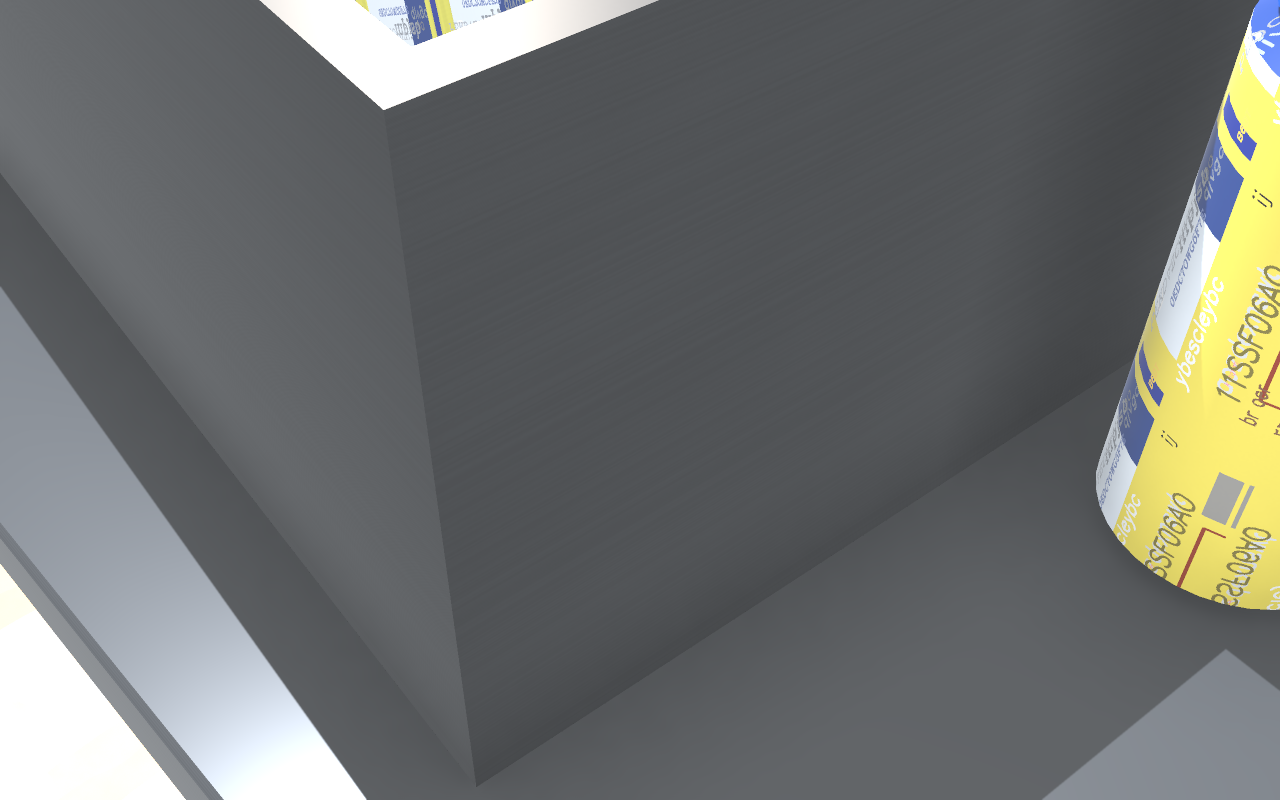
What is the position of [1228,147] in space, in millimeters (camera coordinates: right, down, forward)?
(113, -49, 284)

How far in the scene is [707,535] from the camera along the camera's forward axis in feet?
1.020

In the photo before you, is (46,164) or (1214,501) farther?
(46,164)

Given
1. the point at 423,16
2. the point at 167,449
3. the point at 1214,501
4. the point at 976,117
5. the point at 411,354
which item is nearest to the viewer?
the point at 411,354

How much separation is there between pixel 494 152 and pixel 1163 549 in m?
0.206

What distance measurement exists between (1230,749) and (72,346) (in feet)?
1.018

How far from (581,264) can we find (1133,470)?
0.548 ft

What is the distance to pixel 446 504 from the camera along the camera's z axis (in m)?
0.248

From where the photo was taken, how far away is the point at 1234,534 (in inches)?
12.76

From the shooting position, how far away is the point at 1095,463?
37.8 centimetres

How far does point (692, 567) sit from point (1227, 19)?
0.168 meters

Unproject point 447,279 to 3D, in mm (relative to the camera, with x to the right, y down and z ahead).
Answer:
(-28, -18, 216)

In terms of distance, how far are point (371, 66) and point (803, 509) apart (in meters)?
0.168

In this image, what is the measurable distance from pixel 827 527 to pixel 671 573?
0.168ft

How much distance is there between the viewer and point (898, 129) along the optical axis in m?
0.267

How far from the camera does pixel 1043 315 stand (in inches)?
13.87

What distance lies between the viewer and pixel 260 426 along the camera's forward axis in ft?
1.068

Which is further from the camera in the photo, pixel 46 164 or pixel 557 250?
pixel 46 164

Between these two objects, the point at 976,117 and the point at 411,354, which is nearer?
the point at 411,354

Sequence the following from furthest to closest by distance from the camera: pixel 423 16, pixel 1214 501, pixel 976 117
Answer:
pixel 423 16, pixel 1214 501, pixel 976 117

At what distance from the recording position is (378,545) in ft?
0.947

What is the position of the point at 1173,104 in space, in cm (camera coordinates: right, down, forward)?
(12.0, -6.6, 33.1)

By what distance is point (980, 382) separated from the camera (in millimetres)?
352
